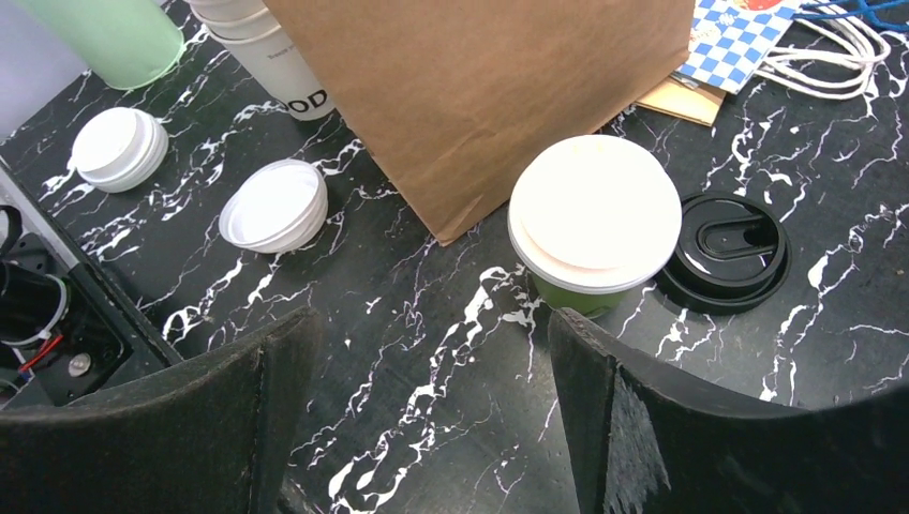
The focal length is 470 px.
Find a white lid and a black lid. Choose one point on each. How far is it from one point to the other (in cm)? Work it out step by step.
White lid: pixel (595, 209), depth ≈ 24.1 cm
Black lid: pixel (724, 272), depth ≈ 30.4 cm
Difference in the image plane ≈ 11.0 cm
Depth difference = 30.4 - 24.1 = 6.3 cm
Straight-line distance = √(difference in the image plane² + depth difference²) = √(11.0² + 6.3²) = 12.7 cm
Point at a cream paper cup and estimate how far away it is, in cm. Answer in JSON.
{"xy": [266, 53], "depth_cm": 37.5}
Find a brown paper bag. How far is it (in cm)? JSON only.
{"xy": [465, 80], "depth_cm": 24.7}
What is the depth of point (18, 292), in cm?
37.0
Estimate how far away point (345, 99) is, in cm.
21.8
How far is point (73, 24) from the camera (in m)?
0.457
